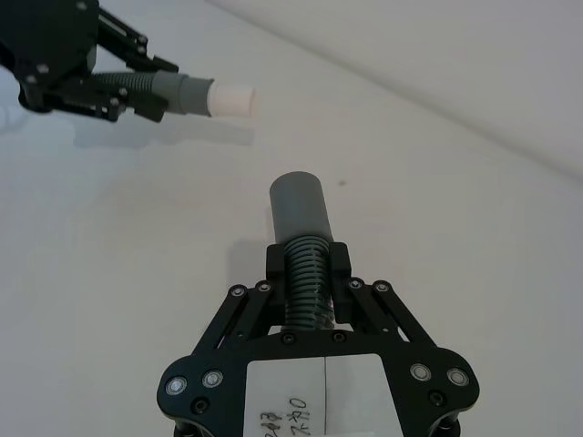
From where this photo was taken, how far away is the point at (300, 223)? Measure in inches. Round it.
7
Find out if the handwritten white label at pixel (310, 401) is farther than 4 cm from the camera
Yes
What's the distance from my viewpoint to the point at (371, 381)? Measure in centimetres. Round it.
11
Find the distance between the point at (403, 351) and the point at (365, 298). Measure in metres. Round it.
0.04
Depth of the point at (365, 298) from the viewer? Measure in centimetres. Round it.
15
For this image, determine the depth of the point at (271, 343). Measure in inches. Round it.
5
